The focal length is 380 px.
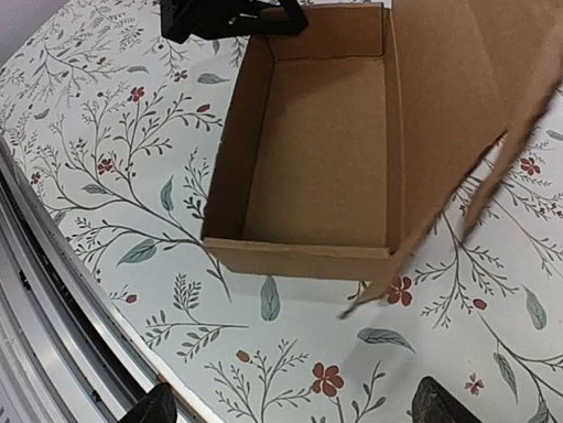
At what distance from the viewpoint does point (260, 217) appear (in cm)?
23.7

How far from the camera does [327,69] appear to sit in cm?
27.6

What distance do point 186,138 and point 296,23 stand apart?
0.12 meters

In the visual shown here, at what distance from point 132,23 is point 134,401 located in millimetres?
394

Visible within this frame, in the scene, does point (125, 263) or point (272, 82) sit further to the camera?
point (272, 82)

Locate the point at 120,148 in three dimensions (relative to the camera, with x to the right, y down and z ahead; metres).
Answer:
(-0.136, -0.053, 0.295)

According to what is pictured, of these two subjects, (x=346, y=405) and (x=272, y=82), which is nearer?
(x=346, y=405)

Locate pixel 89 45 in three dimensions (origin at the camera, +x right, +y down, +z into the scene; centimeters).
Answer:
(-23.6, -20.2, 39.0)

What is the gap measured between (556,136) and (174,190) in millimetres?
279

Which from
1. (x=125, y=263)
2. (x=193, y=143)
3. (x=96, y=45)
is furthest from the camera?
(x=96, y=45)

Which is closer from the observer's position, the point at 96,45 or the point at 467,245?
the point at 467,245

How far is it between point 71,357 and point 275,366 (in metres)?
0.15

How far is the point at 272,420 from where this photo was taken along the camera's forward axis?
0.18 meters

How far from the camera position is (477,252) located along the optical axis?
0.20 metres

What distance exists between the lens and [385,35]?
0.25m

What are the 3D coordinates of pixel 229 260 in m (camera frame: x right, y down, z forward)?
(-0.028, 0.027, 0.204)

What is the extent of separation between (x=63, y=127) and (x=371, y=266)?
326 mm

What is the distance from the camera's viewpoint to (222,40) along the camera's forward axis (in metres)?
0.33

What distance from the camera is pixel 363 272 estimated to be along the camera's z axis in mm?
191

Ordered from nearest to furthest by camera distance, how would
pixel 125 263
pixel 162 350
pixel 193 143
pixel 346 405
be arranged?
pixel 346 405, pixel 162 350, pixel 125 263, pixel 193 143

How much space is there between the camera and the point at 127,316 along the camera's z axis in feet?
0.76

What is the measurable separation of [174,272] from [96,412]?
113mm

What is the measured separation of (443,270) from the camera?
0.20m
